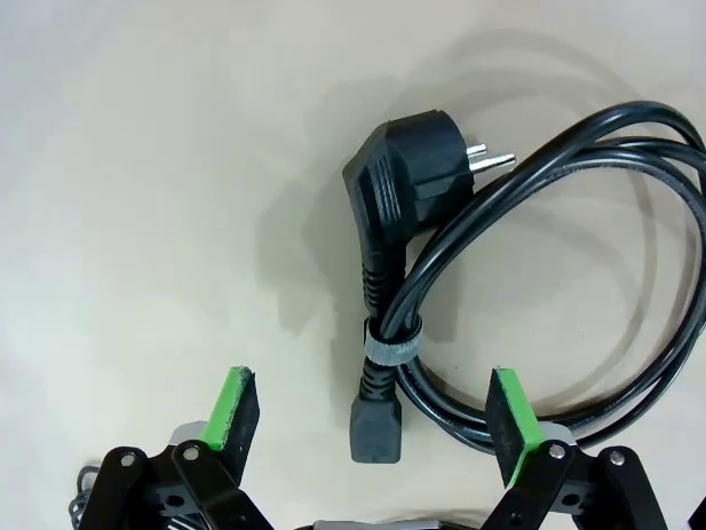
Which is the far one, the grey strap at pixel (391,350) or the spot at pixel (156,276)?
The spot at pixel (156,276) is farther.
Compared to the spot at pixel (216,505), how much farther from the lens is the spot at pixel (184,32)? No need to be exact.
By about 6 cm.
Determine the additional camera distance of the spot at pixel (242,158) over the spot at pixel (435,266). No need to be exact.
Something like 2 cm.
How far off is the spot at pixel (290,265) from whoever took this picture? No need to be exact.
That's 16 cm.
